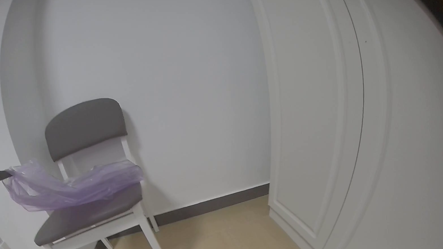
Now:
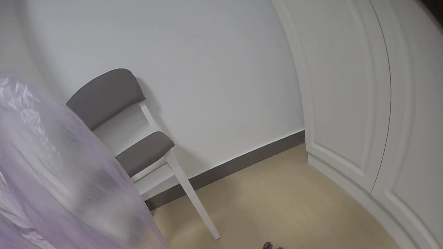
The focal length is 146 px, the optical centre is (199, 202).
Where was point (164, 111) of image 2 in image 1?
[143, 149]
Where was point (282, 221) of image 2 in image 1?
out of view
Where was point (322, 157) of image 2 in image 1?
[281, 214]
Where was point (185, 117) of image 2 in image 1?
[162, 158]
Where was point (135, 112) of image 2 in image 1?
[115, 144]
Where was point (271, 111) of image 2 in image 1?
[243, 164]
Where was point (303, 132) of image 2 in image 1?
[267, 186]
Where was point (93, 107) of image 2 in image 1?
[76, 131]
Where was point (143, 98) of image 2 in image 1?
[125, 134]
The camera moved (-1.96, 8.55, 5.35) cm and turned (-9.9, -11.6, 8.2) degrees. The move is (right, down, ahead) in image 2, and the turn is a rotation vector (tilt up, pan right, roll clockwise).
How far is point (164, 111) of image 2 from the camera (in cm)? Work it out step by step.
Same point in image 1: (143, 149)
Lens distortion: too large to triangulate
Depth by eye ≈ 64.0 cm
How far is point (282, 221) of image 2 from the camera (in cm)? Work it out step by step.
Same point in image 1: out of view, so can't triangulate
Depth by eye ≈ 53.6 cm
